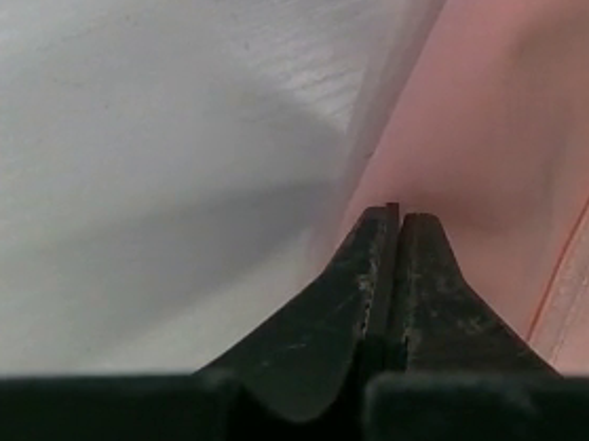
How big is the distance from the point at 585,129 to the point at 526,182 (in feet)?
0.05

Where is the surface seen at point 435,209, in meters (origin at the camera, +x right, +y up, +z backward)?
(0.028, 0.002, -0.162)

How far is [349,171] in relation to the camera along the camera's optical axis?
0.532 ft

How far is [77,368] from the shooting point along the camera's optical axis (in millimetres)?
164

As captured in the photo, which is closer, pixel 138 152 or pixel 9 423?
pixel 9 423

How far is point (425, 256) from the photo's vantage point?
0.12 m

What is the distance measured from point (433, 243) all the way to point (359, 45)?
0.05m

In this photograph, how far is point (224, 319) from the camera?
0.552 ft

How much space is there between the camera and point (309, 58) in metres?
0.15

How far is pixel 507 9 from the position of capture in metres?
0.15

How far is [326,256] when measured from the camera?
0.17 metres

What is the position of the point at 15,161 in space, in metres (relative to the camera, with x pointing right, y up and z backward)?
(-0.045, 0.010, -0.144)

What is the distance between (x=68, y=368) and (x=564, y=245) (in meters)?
0.10

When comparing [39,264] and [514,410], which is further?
[39,264]

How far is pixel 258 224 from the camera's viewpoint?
0.16m

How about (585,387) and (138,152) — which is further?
(138,152)

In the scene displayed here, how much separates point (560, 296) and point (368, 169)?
5.5 cm

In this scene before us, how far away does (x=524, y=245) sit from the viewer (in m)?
0.17

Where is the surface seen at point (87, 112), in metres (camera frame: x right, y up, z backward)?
(-0.034, 0.018, -0.144)
